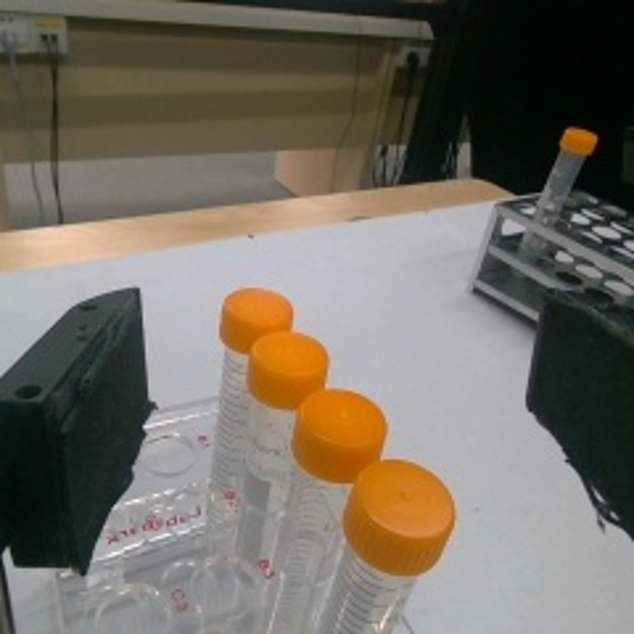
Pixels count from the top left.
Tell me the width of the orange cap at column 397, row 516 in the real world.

0.8 inches

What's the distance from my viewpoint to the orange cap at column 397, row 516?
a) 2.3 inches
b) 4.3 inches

b) 4.3 inches

